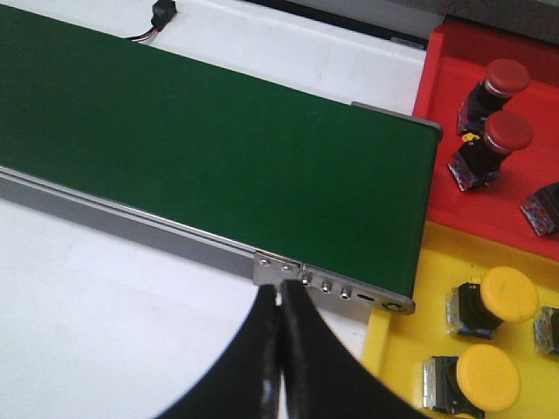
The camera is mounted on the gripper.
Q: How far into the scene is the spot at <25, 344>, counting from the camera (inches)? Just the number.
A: 12.8
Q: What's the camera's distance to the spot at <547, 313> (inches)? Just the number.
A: 13.3
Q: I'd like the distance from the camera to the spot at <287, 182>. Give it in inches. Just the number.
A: 12.8
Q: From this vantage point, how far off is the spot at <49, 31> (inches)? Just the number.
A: 15.0
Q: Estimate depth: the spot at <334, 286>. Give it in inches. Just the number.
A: 11.7
